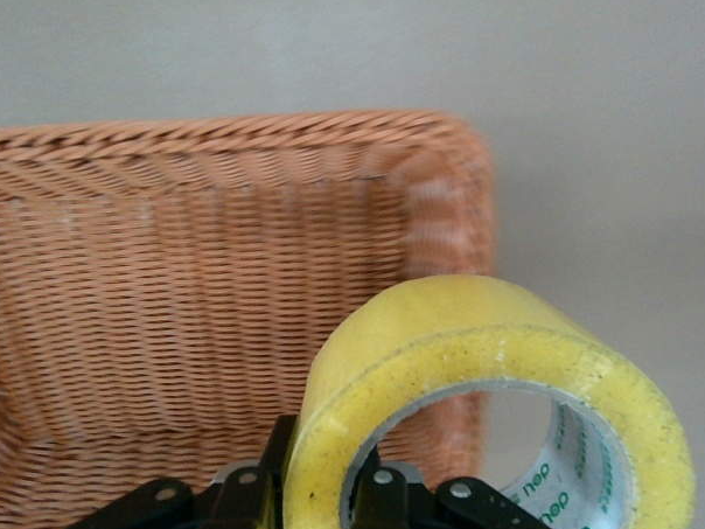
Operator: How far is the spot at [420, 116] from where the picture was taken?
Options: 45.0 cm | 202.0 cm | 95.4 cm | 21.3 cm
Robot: 21.3 cm
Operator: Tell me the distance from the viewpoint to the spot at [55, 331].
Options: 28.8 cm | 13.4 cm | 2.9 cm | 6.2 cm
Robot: 28.8 cm
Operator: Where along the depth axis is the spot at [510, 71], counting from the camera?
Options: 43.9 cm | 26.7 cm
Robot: 26.7 cm
